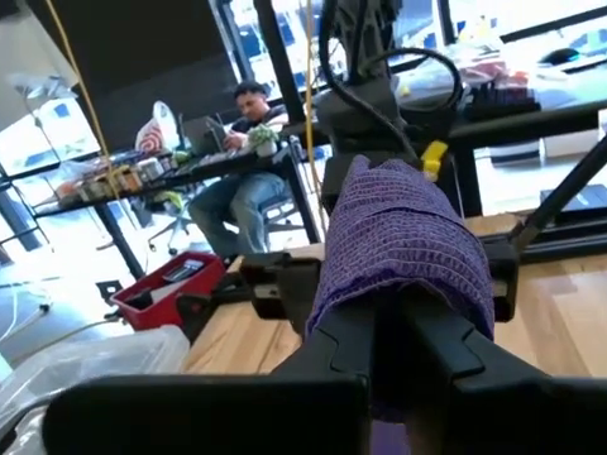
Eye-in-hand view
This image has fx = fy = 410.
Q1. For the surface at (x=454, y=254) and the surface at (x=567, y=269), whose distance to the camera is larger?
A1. The surface at (x=567, y=269).

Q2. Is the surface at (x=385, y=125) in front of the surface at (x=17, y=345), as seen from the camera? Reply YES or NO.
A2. YES.

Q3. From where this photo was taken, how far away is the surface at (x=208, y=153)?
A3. 229 centimetres.

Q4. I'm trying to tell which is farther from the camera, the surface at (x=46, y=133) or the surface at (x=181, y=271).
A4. The surface at (x=46, y=133).

